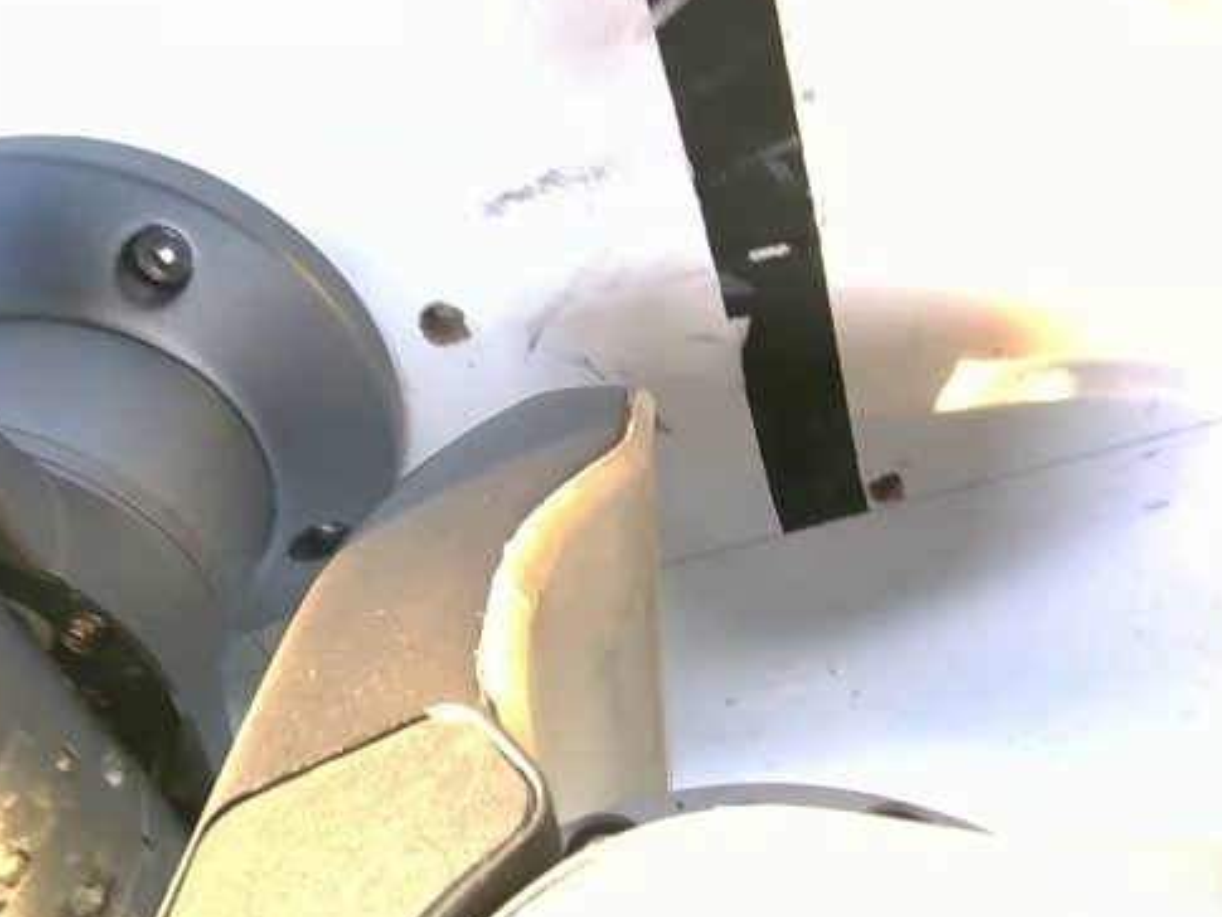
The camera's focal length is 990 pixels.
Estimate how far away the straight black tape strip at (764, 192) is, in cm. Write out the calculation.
Real span ≈ 2.0 cm
Endpoints: (700, 209), (808, 182)
Apparent span = √((808 - 700)² + (209 - 182)²) = 111 px
Depth = focal length · real span / apparent span = 990 · 2.0 / 111 = 17.8 cm
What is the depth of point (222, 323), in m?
0.17
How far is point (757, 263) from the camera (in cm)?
18.9
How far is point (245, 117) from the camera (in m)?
0.16
